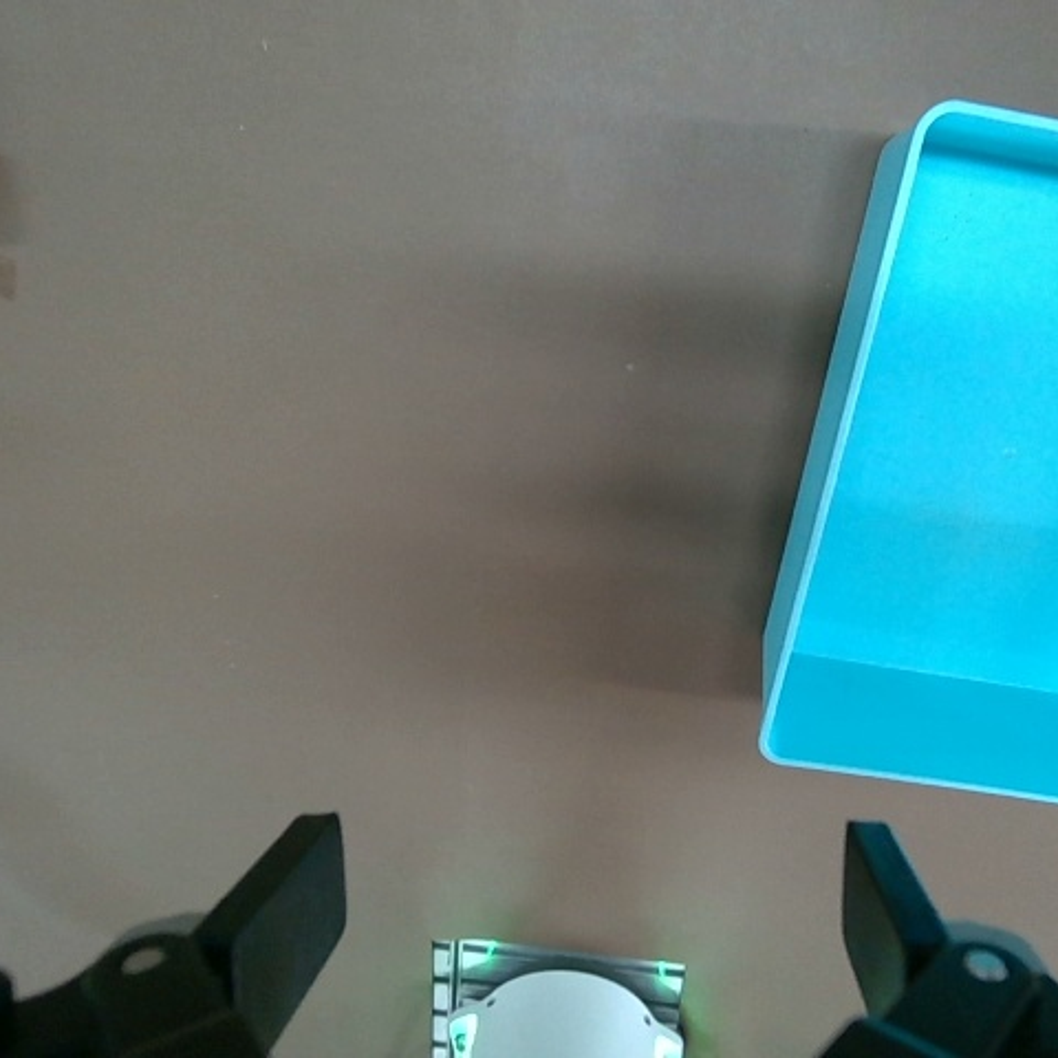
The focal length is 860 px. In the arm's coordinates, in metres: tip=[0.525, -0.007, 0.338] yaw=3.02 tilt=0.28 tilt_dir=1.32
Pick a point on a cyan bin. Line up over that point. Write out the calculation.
Cyan bin: at (1048, 444)
Spot straight below the gripper: (653, 408)
Error right in the image ≈ 0.222 m
Error up in the image ≈ -0.019 m
Image right, in the arm's axes = (cos(yaw), sin(yaw)) = (cos(3.02), sin(3.02)) = (-0.993, 0.121)
Image up, in the arm's axes = (-sin(yaw), cos(yaw)) = (-0.121, -0.993)
Move = error right · image right + error up · image up = 0.222 · (-0.993, 0.121) + (-0.019) · (-0.121, -0.993) = (-0.218, 0.046) m
Target = tip + move = (0.525, -0.007) + (-0.218, 0.046) = (0.307, 0.039) m
Distance to move = √((-0.218)² + 0.046²) = 0.223 m
Lined up to begin with (within 0.02 m)? 0.223 ≥ 0.02, so no
